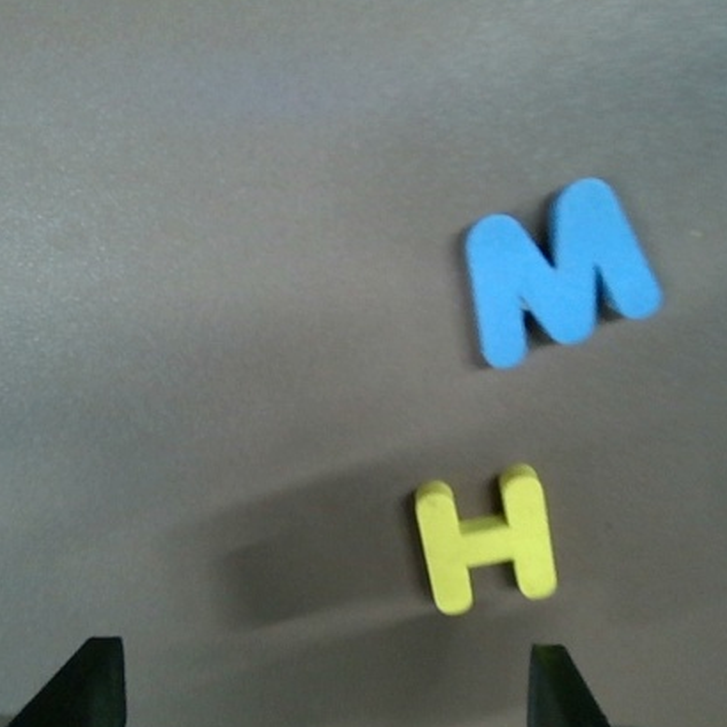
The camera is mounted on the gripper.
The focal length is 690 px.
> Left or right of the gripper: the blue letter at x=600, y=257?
right
